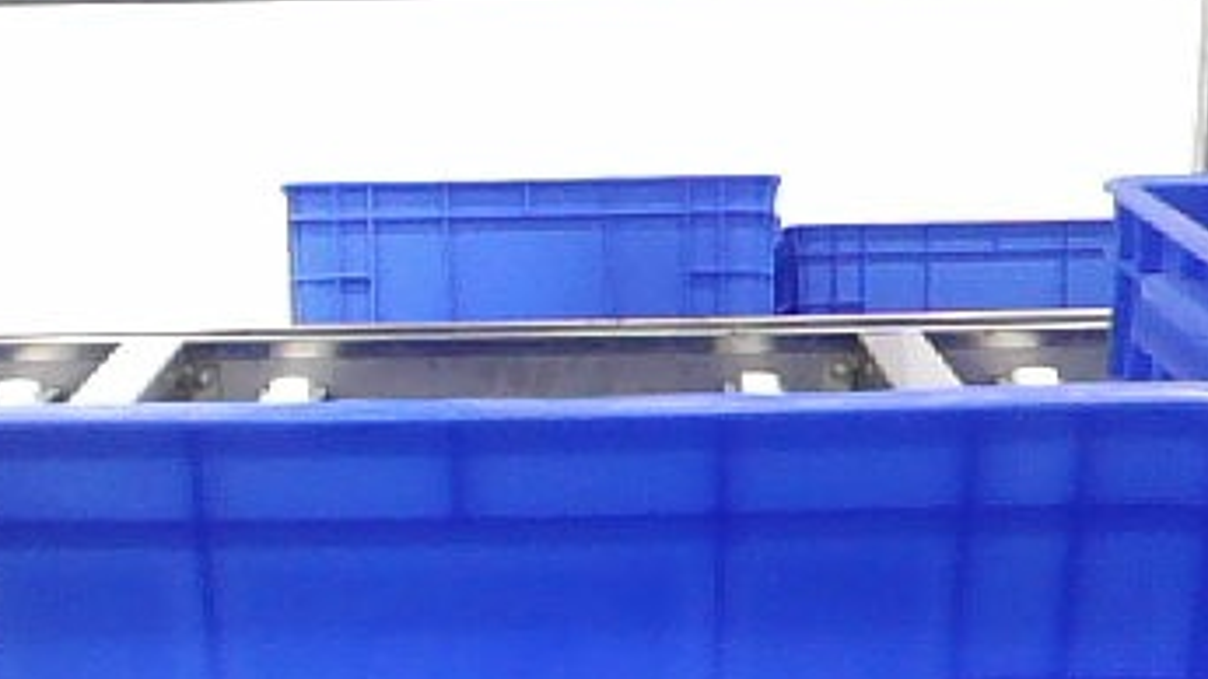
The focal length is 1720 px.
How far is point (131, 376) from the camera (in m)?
1.053
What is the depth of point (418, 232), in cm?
151.9
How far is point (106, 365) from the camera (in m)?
1.081
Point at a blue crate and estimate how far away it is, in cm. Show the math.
Pixel: (463, 246)
Edges: (293, 254), (772, 246)
Size in the image = √((772 − 293)² + (254 − 246)²) = 479 px
Physical size ≈ 42.2 cm
Depth = focal length × physical size ÷ size in the image = 1720 × 42.2 ÷ 479 = 151.5 cm
